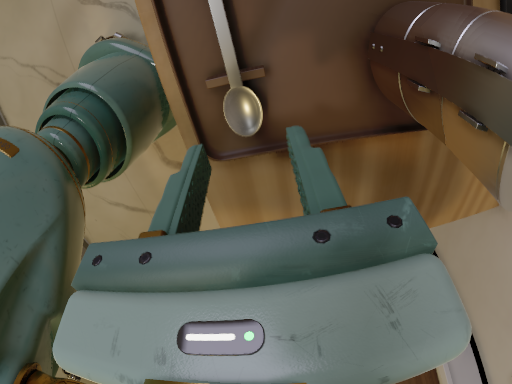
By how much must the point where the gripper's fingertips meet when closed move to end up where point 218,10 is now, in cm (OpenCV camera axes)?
(-2.2, -10.7, -0.6)

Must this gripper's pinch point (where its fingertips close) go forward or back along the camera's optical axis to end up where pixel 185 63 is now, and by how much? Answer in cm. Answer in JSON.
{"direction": "forward", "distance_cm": 3.4}

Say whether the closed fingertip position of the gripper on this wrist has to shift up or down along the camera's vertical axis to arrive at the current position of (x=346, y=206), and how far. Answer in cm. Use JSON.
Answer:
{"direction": "down", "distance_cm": 3.2}

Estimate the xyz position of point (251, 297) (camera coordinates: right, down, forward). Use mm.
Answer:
(-1, 23, 50)

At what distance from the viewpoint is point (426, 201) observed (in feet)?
0.999

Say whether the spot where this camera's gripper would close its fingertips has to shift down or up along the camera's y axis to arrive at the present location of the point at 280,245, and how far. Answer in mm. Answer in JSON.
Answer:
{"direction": "down", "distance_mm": 40}

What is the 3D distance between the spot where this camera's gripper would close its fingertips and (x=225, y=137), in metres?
0.090

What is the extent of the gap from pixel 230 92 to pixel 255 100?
0.022m

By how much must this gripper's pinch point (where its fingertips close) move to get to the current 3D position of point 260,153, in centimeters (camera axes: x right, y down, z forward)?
(1.0, -1.0, 8.4)

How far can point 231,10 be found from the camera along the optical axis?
157mm

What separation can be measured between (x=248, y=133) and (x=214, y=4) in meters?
0.115

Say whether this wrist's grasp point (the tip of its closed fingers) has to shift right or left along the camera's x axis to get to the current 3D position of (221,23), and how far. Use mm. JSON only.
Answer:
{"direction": "left", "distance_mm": 20}

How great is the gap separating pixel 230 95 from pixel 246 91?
1.4 centimetres

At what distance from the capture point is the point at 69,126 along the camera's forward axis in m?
0.411

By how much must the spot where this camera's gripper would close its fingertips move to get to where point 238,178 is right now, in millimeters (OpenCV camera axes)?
(-14, 12, 120)

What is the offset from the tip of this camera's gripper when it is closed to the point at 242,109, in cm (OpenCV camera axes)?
(-0.6, -4.5, 5.4)

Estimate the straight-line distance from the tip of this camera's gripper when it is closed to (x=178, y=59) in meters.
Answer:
0.110

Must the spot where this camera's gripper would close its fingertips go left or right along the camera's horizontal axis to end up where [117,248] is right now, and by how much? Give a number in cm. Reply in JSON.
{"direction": "left", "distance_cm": 4.0}

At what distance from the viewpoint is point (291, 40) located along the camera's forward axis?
175mm

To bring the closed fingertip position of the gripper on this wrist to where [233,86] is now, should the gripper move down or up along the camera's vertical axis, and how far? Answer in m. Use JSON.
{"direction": "up", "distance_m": 0.059}
